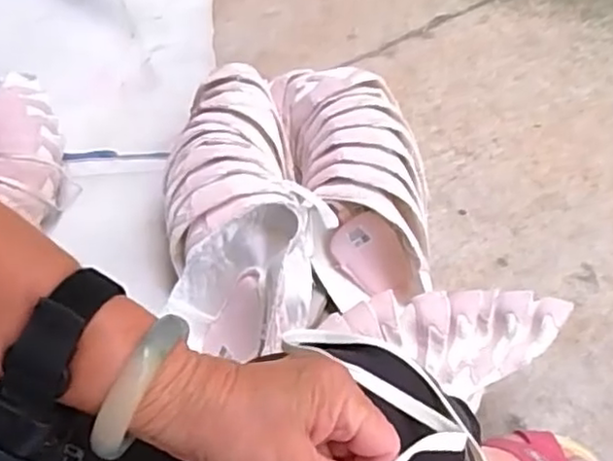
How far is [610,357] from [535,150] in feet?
1.14

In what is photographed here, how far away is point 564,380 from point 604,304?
0.428 feet

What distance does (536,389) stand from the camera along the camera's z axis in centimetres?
80.6

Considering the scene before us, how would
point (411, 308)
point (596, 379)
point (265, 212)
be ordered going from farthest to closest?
point (596, 379) > point (411, 308) > point (265, 212)

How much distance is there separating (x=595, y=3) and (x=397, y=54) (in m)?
0.40

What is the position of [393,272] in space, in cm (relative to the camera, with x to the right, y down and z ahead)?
(11.1, 5.4, 84.5)

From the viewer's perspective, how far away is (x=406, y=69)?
114.6 cm

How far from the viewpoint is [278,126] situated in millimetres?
913

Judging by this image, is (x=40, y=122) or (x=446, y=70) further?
(x=446, y=70)

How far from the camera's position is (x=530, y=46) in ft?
3.91

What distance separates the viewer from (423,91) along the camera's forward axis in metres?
1.12

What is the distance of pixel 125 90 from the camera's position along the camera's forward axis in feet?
3.72

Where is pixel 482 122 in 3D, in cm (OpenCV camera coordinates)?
(28.3, -17.4, 107.2)

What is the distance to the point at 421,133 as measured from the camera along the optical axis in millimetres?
1056

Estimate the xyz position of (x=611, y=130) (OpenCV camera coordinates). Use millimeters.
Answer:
(484, -158, 1064)

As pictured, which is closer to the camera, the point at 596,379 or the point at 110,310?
the point at 110,310

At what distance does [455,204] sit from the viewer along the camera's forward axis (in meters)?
0.97

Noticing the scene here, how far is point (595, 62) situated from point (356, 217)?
23.75 inches

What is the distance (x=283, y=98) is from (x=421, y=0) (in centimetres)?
46.4

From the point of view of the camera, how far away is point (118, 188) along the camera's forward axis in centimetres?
98.8

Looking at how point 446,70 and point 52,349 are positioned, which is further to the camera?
point 446,70

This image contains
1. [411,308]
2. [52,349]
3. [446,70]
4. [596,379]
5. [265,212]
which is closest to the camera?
[52,349]

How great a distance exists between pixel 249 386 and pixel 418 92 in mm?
909
